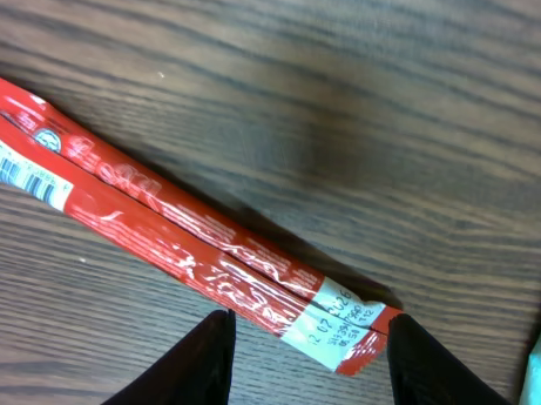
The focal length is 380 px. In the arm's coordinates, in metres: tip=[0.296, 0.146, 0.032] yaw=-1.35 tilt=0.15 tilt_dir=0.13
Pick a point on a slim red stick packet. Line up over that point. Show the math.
Slim red stick packet: pixel (15, 141)
Going straight down, the gripper lands at: (312, 268)
Gap right in the image ≈ -0.091 m
Gap up in the image ≈ 0.042 m
Image right, in the arm's axes = (cos(yaw), sin(yaw)) = (cos(-1.35), sin(-1.35)) = (0.219, -0.976)
Image up, in the arm's axes = (-sin(yaw), cos(yaw)) = (0.976, 0.219)
Move = gap right × image right + gap up × image up = -0.091 × (0.219, -0.976) + 0.042 × (0.976, 0.219) = (0.021, 0.098) m
Goal = tip + move = (0.296, 0.146) + (0.021, 0.098) = (0.317, 0.244) m
Distance to move = √(0.021² + 0.098²) = 0.100 m
Lined up before the move (within 0.02 m)? 0.100 ≥ 0.02, so no
